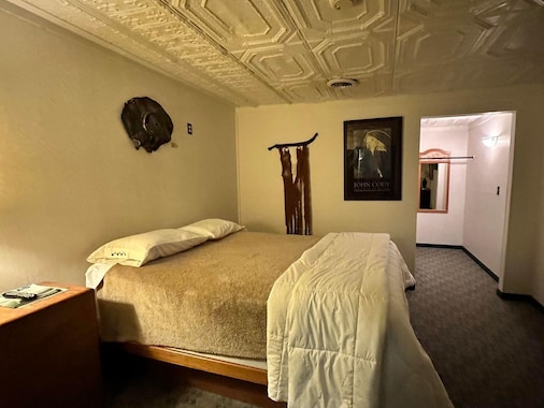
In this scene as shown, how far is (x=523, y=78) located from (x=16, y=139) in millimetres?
4008

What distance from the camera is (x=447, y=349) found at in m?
2.02

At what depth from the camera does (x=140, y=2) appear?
1621 millimetres

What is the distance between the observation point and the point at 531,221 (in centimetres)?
267

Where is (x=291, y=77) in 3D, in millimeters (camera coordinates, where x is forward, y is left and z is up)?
(2659, -207, 1206)

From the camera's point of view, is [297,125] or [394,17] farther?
[297,125]

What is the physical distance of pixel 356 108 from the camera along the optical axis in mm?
3297

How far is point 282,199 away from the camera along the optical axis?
3.79 meters

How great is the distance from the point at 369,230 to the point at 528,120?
6.57 ft

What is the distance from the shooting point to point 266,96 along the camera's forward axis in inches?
130

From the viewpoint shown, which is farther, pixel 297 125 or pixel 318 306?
pixel 297 125

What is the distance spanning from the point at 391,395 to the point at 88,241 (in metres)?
2.14

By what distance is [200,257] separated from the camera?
2185mm

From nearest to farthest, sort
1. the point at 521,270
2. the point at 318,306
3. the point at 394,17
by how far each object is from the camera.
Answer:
1. the point at 318,306
2. the point at 394,17
3. the point at 521,270

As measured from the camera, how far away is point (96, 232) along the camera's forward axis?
7.09 ft

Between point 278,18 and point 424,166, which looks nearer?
point 278,18

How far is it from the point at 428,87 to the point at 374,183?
1167mm

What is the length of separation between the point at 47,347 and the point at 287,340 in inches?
45.5

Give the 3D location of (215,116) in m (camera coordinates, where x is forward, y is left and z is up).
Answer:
(3.47, 0.66, 1.06)

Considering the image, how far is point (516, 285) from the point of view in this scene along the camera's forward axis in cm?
276

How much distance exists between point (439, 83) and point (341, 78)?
100 cm

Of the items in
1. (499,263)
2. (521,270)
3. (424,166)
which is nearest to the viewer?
(521,270)

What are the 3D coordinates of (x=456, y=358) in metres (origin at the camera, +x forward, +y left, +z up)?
(1.92, -1.38, -1.15)
